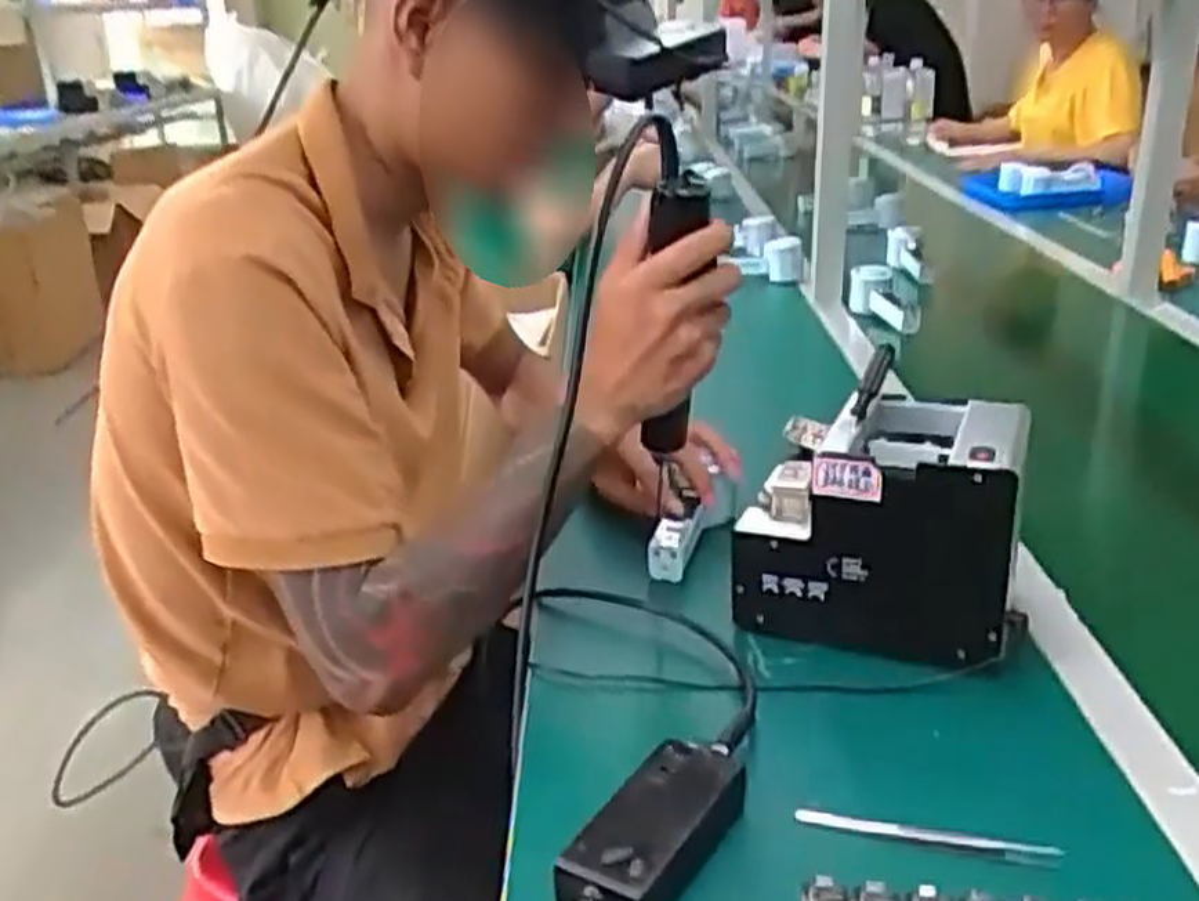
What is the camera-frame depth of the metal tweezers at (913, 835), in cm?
58.0
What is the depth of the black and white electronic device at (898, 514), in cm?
76.4
